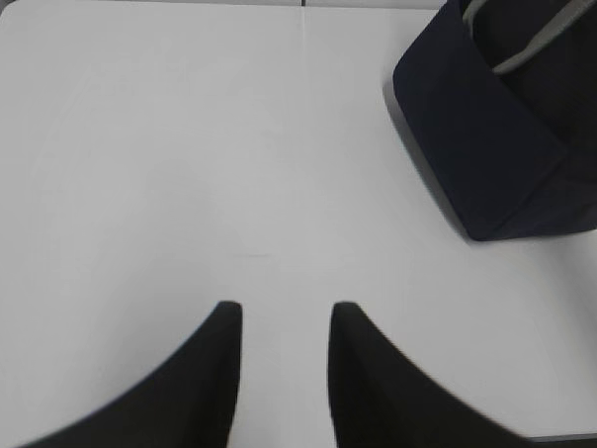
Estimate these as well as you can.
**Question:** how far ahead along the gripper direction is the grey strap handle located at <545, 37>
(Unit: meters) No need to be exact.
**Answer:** 0.29 meters.

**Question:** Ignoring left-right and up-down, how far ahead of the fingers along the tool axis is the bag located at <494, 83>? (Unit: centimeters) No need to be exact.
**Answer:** 32 centimeters.

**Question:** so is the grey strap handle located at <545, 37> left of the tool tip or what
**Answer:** No.

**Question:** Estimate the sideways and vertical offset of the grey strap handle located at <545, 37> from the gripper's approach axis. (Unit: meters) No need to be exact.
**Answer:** 0.19 meters right, then 0.07 meters up.

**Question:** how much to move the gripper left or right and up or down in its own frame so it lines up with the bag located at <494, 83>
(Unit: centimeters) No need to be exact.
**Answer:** 17 centimeters right, then 3 centimeters up.

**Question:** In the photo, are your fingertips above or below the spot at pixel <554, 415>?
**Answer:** Above.

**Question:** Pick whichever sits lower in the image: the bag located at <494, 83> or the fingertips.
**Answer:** The fingertips.

